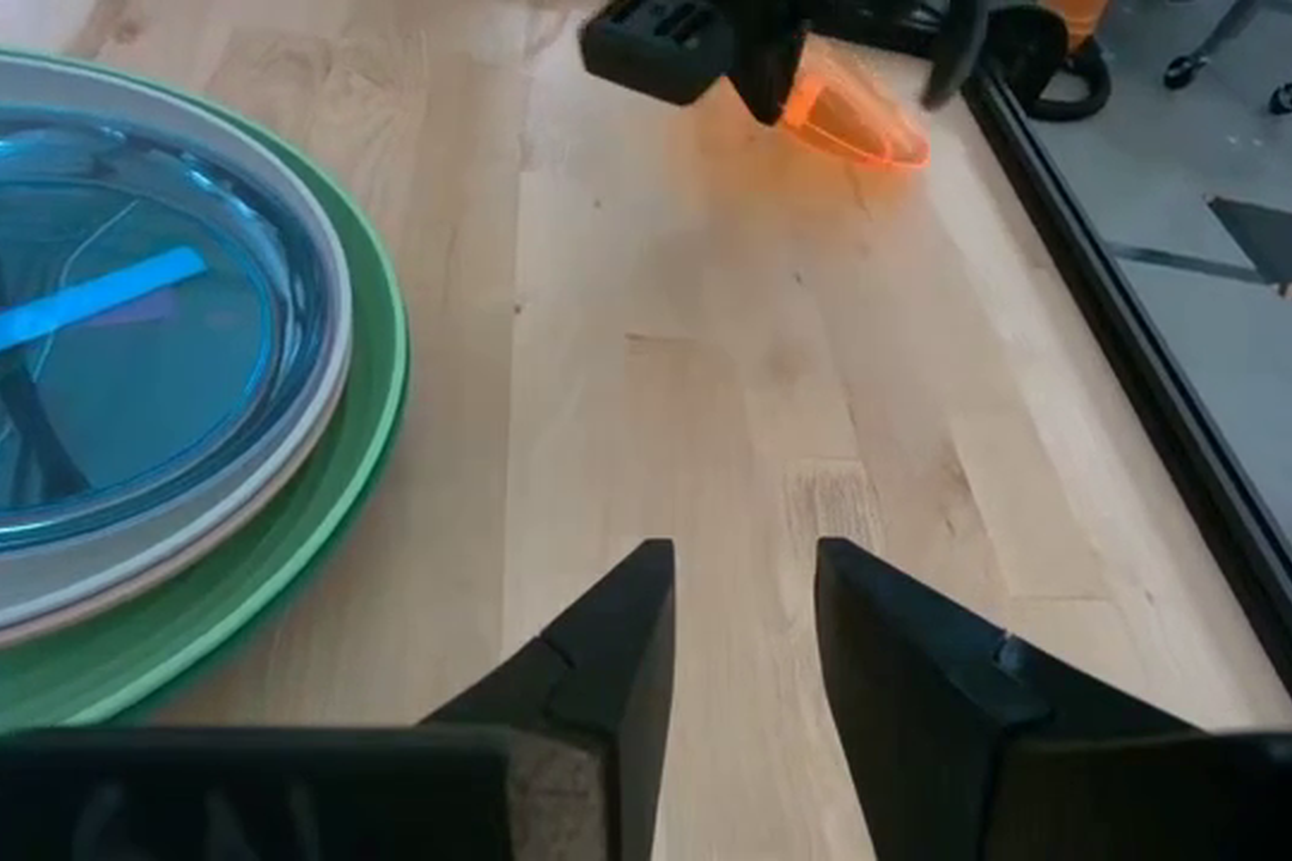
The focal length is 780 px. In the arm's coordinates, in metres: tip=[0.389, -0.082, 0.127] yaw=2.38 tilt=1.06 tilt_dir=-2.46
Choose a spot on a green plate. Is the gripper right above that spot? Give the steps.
Green plate: at (80, 678)
Spot straight below the gripper: (588, 806)
Error right in the picture ≈ -0.115 m
Error up in the picture ≈ 0.006 m
Picture right, in the arm's axes = (cos(yaw), sin(yaw)) = (cos(2.38), sin(2.38)) = (-0.724, 0.690)
Picture up, in the arm's axes = (-sin(yaw), cos(yaw)) = (-0.690, -0.724)
Move = error right · picture right + error up · picture up = -0.115 · (-0.724, 0.690) + 0.006 · (-0.690, -0.724) = (0.079, -0.084) m
New position = tip + move = (0.389, -0.082) + (0.079, -0.084) = (0.468, -0.166) m
Length of the move = √(0.079² + (-0.084)²) = 0.115 m
Lined up (within 0.02 m)? 0.115 ≥ 0.02, so no
